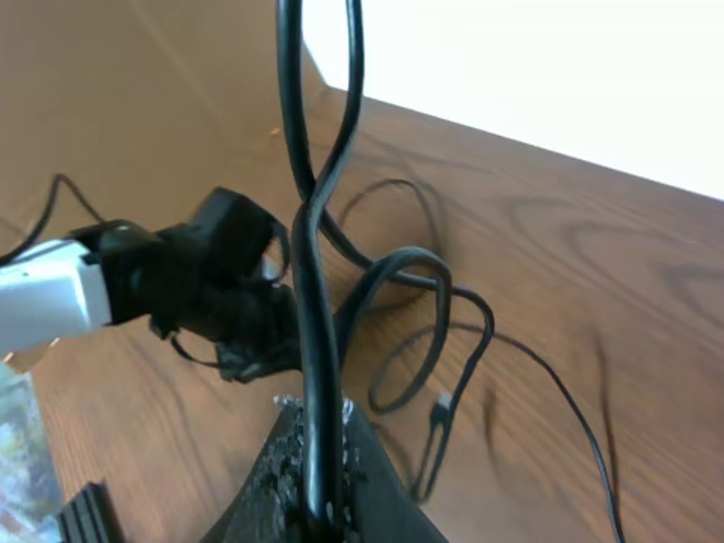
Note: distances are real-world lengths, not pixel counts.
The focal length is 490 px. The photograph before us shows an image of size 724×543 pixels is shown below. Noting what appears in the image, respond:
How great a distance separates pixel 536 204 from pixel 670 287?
0.579ft

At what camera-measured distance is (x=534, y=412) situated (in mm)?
486

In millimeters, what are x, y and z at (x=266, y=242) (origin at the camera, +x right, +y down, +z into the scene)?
(-86, -26, 429)

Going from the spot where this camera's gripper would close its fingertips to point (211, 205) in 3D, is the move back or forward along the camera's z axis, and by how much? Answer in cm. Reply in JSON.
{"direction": "forward", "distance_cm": 31.6}

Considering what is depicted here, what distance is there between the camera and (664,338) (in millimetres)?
483

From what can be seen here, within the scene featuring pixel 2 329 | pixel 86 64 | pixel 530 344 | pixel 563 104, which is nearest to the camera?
pixel 2 329

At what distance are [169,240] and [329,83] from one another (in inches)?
27.48

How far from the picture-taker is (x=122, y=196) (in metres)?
0.842

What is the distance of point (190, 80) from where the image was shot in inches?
32.68

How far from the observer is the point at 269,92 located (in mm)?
938

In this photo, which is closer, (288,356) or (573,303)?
(288,356)

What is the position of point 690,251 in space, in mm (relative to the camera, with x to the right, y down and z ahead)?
(326, -21, 521)

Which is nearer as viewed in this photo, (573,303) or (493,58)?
(573,303)

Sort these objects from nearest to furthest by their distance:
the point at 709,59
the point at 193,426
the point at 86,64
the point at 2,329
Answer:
the point at 2,329 → the point at 709,59 → the point at 193,426 → the point at 86,64

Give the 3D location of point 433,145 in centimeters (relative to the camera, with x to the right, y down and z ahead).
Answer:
(10.7, -19.2, 76.0)

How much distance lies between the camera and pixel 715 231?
1.714 ft

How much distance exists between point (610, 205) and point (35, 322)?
22.78 inches

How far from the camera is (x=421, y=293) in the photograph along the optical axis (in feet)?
2.015

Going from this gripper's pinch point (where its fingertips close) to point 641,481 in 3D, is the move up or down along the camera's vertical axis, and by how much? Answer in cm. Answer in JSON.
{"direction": "down", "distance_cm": 13.9}

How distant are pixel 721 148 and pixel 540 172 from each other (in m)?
0.193

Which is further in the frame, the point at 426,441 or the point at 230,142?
the point at 230,142

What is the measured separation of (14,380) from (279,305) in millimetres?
715

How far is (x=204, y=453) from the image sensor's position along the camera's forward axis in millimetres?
599

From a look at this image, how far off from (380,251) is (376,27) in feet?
1.106

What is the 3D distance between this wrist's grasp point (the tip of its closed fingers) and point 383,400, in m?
0.472

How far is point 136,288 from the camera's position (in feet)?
1.082

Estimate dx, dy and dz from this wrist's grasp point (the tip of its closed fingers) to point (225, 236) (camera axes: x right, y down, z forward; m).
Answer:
(-0.105, -0.064, 0.306)
